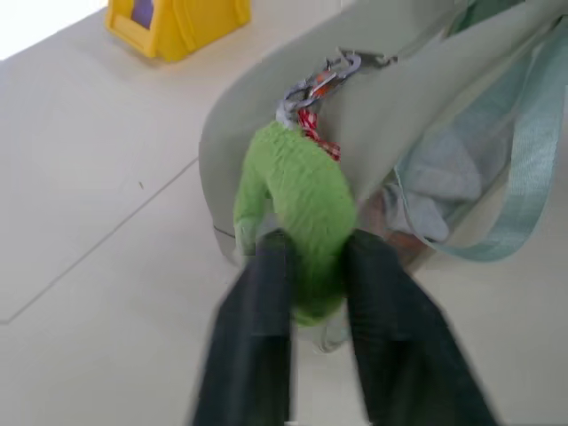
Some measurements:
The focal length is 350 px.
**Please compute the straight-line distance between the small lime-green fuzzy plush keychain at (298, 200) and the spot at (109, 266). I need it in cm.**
It's about 23.1 cm.

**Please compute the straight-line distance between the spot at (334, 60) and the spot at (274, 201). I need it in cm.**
It's about 7.0 cm.

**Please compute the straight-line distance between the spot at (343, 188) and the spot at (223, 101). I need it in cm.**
It's about 7.5 cm.

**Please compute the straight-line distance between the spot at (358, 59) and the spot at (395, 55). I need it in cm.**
It's about 2.0 cm.

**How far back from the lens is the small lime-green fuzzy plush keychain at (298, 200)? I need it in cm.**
It's about 9.0 cm away.

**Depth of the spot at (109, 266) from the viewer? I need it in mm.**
That's 269 mm.

